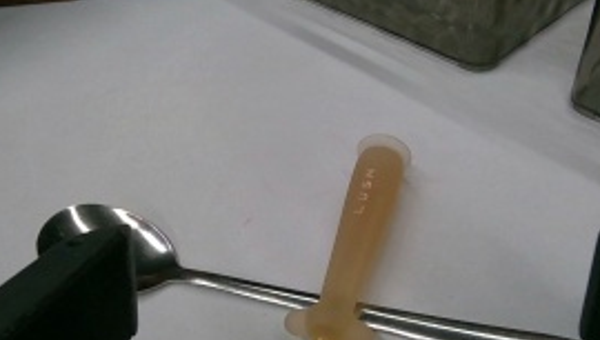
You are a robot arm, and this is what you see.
pixel 221,185 z-depth (mm) = 203
more distant: pixel 63,278 or pixel 305,218 = pixel 305,218
z offset pixel 312,83 from the metal spoon at 205,278 (mm) = 73
